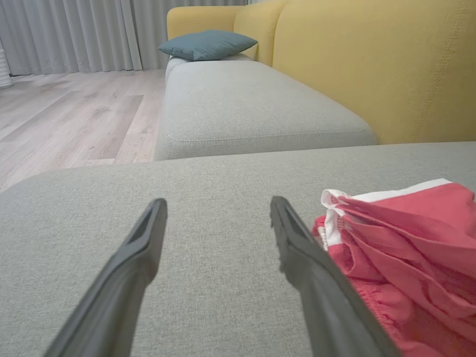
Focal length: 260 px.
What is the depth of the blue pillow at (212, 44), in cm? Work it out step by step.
Real span: about 65.0 cm
Endpoints: (158, 47), (256, 43)
Span in pixels = sqrt((256 - 158)^2 + (47 - 43)^2) = 98 px
Distance = focal length * real span / span in pixels = 260 * 65.0 / 98 = 172.4 cm
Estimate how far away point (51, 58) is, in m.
3.255
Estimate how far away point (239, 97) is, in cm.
76.3
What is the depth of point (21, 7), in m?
2.946
